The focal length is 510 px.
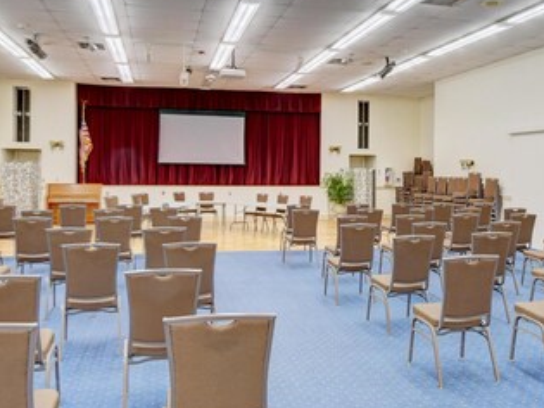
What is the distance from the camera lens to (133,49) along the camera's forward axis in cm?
1046

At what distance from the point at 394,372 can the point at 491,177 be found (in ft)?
30.2

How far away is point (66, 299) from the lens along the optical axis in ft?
13.9

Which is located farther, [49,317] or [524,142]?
[524,142]

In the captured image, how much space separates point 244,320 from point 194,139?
14117 millimetres

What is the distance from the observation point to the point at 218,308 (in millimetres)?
5703

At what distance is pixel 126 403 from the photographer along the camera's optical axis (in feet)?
10.5

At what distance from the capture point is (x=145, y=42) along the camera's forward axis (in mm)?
9858

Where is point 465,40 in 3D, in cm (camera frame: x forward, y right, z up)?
(947, 367, 311)

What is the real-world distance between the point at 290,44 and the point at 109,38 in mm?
3482

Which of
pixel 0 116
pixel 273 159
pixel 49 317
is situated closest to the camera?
pixel 49 317

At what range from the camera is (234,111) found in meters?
16.0

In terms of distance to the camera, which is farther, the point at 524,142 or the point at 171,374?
the point at 524,142

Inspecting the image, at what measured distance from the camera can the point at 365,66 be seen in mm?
11994

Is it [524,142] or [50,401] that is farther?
[524,142]

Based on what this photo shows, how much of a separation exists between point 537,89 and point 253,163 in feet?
28.3

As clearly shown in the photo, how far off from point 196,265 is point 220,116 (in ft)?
39.7

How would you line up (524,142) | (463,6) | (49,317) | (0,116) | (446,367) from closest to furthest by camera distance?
(446,367), (49,317), (463,6), (524,142), (0,116)

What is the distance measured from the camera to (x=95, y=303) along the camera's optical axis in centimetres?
422

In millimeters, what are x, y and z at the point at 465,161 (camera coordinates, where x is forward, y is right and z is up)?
(12770, 4881, 1091)

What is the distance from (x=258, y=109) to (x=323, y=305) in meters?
11.1

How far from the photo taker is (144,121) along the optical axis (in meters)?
15.6

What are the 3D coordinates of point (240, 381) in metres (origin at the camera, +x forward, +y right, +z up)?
(2.21, -0.13, -0.75)
